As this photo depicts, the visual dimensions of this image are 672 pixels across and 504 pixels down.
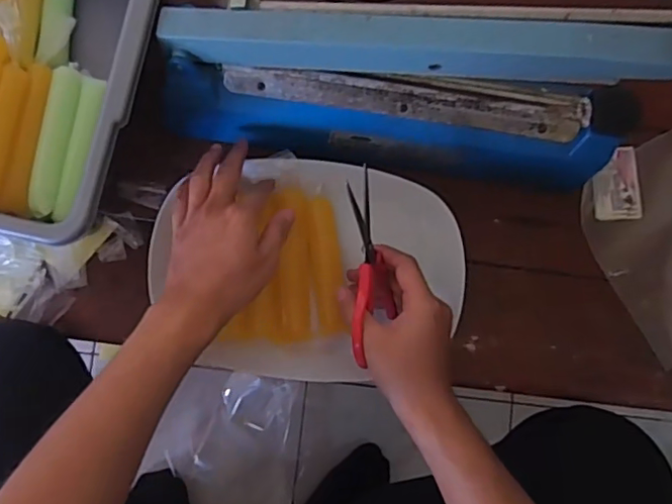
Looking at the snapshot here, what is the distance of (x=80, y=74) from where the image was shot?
19.66 inches

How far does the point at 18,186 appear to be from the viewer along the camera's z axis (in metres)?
0.469

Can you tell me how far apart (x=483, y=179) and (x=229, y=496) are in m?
0.539

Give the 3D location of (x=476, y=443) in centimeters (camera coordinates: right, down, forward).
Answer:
(10.1, 14.1, 42.5)

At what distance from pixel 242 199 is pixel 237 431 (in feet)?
1.424

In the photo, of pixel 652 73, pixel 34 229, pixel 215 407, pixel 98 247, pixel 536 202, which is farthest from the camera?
pixel 215 407

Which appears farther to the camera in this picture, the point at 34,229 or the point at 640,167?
the point at 640,167

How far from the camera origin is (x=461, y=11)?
1.452ft

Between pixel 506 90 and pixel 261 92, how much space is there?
20.4cm

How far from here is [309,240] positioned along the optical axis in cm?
52.3

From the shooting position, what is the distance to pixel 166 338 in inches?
14.98

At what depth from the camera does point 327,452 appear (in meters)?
0.797

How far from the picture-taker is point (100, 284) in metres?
0.512

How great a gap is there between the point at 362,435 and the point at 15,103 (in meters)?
0.594

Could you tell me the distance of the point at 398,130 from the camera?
510 mm

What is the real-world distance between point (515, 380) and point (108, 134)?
41.8 centimetres

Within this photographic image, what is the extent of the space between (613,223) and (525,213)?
94mm

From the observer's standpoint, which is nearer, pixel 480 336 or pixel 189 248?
pixel 189 248

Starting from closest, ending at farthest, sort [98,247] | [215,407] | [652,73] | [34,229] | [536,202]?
[34,229]
[652,73]
[98,247]
[536,202]
[215,407]

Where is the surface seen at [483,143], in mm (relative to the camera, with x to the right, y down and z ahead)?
(127, -94, 526)

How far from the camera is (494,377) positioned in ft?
1.815

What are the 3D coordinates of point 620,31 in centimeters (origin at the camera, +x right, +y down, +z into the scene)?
(18.8, -14.6, 41.1)

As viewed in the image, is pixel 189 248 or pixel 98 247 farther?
pixel 98 247
